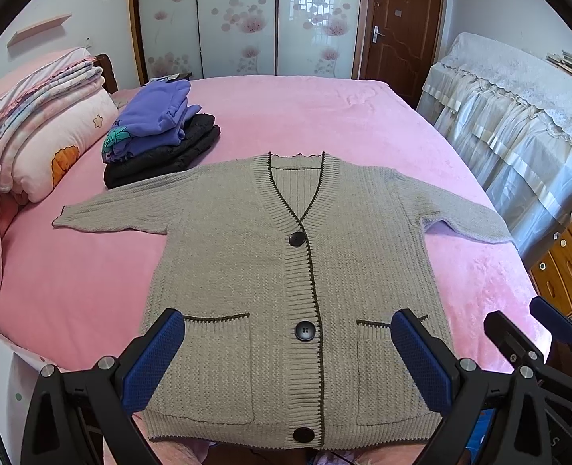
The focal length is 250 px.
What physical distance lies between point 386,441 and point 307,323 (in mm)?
233

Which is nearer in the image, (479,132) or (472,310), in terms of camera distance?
(472,310)

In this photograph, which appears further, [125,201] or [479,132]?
[479,132]

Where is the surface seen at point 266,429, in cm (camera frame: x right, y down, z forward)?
(-2.7, 26.6, 25.4)

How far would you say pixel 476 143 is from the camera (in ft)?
3.400

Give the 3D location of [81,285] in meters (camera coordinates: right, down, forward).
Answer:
(-0.418, 0.102, 0.363)

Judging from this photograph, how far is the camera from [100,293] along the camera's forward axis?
35.8cm

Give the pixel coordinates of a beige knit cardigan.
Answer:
(270, 274)

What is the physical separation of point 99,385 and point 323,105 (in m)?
1.121

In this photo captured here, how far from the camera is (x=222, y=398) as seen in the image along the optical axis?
0.885 ft

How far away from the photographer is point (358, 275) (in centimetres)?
40.0

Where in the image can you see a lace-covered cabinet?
(525, 106)

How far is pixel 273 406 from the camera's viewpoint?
10.58 inches

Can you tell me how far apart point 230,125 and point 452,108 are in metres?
1.413

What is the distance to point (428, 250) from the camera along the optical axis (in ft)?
1.447

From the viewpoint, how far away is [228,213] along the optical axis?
19.23 inches

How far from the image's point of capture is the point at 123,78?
154.6cm

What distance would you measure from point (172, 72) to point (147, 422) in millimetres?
2653

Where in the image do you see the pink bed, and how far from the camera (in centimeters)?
(318, 114), 87.2 centimeters

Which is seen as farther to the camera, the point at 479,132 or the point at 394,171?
the point at 479,132
